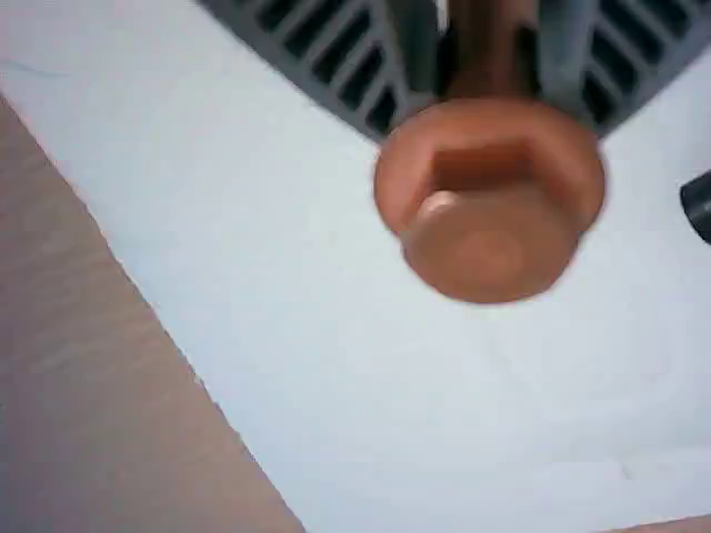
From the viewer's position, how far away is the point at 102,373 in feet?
0.783

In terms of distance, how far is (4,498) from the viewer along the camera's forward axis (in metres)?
0.203

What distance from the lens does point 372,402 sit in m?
0.267

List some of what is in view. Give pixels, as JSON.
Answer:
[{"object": "copper bolt", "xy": [489, 199]}]

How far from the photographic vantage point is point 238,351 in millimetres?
261

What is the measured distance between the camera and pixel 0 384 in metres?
0.225
